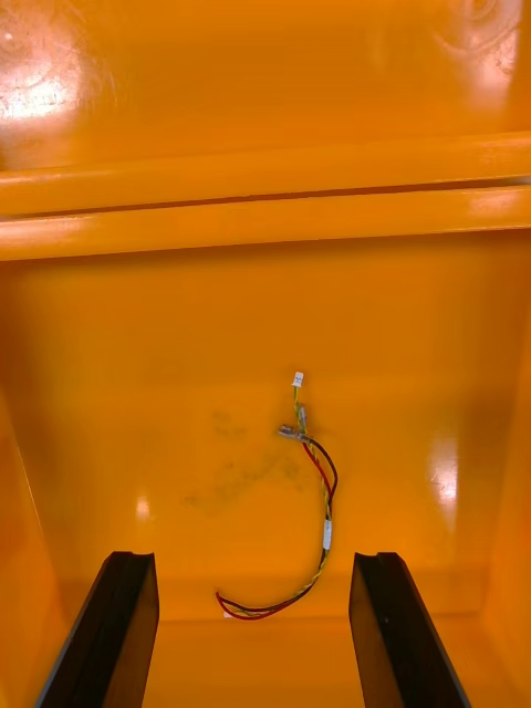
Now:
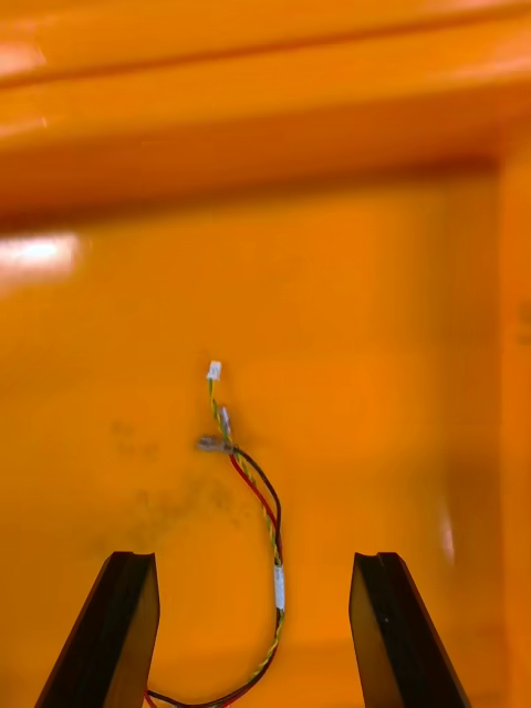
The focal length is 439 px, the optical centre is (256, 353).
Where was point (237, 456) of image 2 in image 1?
[309, 444]
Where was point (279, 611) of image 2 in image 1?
[324, 551]
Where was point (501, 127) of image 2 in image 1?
out of view
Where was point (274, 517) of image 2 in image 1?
[330, 486]
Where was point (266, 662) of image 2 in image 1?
[309, 585]
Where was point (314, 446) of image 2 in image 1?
[368, 437]
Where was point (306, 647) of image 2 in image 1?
[341, 576]
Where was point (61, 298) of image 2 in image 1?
[180, 314]
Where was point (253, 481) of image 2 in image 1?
[318, 460]
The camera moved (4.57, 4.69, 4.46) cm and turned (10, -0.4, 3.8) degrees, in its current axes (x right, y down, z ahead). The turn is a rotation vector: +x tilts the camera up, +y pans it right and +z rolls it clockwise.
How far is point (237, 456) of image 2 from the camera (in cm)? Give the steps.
Same point in image 1: (309, 444)
Lens distortion: small
With the camera's turn undone = (309, 444) rotated by (-10, 0.4, -3.8) degrees = (324, 524)
Parallax in x = 324 - 237 = 87 px
Pixels from centre = 324 - 256 = 68 px
Depth = (focal length * move right - pixels from centre * move ahead) / parallax = (439 * 4.57 - 68 * 4.46) / 87 = (2006.23 - 303.28) / 87 = 1702.95 / 87 = 19.6 cm
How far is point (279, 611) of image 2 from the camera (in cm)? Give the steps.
Same point in image 1: (324, 551)
Lens distortion: small
With the camera's turn undone = (324, 551) rotated by (-10, 0.4, -3.8) degrees = (351, 647)
Parallax in x = 351 - 279 = 72 px
Pixels from centre = 351 - 256 = 95 px
Depth = (focal length * move right - pixels from centre * move ahead) / parallax = (439 * 4.57 - 95 * 4.46) / 72 = (2006.23 - 423.7) / 72 = 1582.53 / 72 = 22.0 cm
